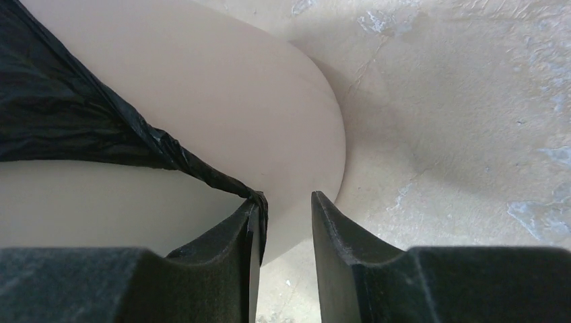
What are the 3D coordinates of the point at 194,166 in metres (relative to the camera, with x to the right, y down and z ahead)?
(-0.048, 0.000, 0.145)

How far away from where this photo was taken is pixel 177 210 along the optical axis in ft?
0.484

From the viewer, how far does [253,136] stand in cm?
16.6

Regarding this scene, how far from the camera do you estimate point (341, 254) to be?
0.070 metres

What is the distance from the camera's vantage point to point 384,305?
0.154 feet

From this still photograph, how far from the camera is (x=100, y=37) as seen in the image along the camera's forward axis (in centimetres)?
12.4

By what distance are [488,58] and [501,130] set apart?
4.5cm

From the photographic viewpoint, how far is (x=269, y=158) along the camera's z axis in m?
0.177

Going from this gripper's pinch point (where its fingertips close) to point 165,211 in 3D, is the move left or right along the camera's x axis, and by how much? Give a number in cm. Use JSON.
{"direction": "left", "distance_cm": 6.1}

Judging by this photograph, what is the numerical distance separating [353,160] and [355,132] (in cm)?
2.3

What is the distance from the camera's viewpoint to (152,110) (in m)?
0.135

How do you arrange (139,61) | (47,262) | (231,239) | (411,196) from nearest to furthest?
(47,262) → (231,239) → (139,61) → (411,196)

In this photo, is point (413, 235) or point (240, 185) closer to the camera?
point (240, 185)

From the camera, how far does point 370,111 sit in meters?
0.233

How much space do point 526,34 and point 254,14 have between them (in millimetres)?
240

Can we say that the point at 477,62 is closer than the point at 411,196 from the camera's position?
Yes

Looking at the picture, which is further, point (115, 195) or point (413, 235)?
point (413, 235)

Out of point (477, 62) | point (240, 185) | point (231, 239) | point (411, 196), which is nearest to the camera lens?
point (231, 239)

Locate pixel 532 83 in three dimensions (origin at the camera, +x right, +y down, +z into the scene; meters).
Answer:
(0.139, -0.048, 0.166)

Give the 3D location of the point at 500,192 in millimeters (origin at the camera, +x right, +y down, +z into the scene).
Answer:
(131, 17, 181)

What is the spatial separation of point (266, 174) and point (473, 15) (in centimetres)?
16.3

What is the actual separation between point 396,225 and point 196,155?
0.161m

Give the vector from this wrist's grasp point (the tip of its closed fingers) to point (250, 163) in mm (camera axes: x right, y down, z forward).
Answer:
(-22, -17, 18)

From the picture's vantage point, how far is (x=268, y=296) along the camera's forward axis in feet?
1.106

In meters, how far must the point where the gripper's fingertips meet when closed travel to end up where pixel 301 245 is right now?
0.161

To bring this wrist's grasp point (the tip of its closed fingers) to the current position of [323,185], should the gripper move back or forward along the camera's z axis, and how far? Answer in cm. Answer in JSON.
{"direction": "forward", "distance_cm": 7.5}
